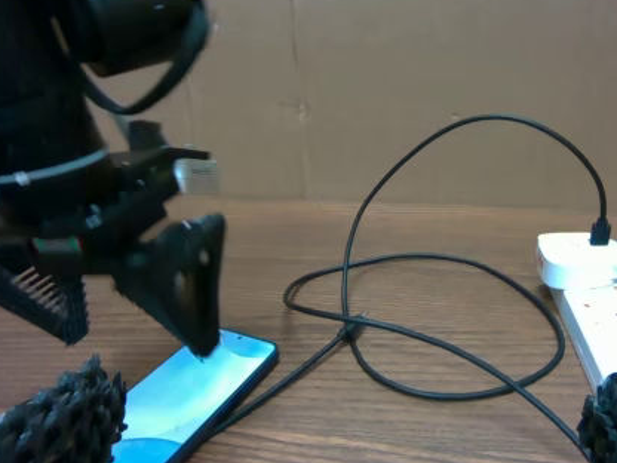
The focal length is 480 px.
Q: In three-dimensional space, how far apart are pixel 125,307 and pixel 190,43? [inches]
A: 10.9 inches
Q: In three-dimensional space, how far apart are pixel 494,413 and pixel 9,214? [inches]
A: 11.9 inches
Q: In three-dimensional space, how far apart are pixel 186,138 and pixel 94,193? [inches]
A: 17.1 inches
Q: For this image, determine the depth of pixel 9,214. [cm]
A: 24.7 centimeters
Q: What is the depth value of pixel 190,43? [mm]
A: 272 millimeters
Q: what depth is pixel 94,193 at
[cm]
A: 25.2 centimeters
